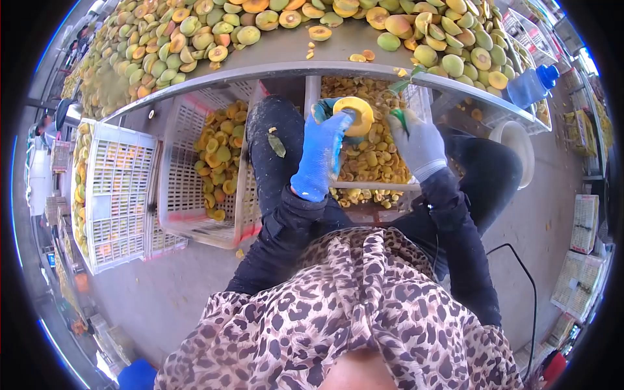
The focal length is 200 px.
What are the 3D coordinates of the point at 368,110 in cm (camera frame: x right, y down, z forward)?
(7.4, -11.8, 26.4)

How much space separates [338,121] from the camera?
10.06 inches

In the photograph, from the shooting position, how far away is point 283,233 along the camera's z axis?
0.895 ft

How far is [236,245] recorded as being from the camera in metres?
0.493

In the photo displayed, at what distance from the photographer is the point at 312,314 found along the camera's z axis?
159 millimetres

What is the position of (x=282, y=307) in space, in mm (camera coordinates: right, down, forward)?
(-33, 112, 170)

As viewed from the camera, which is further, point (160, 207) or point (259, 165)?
point (160, 207)

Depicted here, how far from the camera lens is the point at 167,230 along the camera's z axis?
51.8cm

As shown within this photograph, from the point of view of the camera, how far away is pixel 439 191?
0.782 feet

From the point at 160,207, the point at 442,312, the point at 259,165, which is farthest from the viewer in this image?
the point at 160,207

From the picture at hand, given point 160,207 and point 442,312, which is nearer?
point 442,312

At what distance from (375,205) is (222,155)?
2.028 ft

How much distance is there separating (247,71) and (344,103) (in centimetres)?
24.2

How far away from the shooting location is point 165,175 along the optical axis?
0.539 m

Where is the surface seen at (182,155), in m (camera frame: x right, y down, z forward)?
(-0.511, -0.140, 0.626)

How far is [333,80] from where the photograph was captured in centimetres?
71.7

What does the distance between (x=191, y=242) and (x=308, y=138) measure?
2.925 ft

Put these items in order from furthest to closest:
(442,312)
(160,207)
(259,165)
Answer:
1. (160,207)
2. (259,165)
3. (442,312)

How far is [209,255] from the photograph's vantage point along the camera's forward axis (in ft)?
2.677

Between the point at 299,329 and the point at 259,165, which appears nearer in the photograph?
the point at 299,329

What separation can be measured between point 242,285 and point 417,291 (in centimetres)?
24.0

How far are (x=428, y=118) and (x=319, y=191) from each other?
0.404 metres

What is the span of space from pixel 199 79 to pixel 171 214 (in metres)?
0.489
